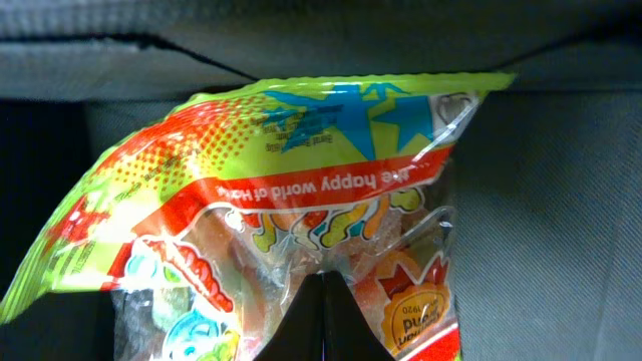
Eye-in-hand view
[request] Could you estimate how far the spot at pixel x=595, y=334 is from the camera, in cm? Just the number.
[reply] 10.8
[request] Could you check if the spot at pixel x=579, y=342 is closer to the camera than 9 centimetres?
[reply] No.
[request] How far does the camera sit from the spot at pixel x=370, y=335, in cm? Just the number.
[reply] 6.0
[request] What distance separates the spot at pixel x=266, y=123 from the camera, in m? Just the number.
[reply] 0.095
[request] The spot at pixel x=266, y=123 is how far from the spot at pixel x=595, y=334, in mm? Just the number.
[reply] 128
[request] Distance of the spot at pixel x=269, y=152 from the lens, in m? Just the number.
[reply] 0.094
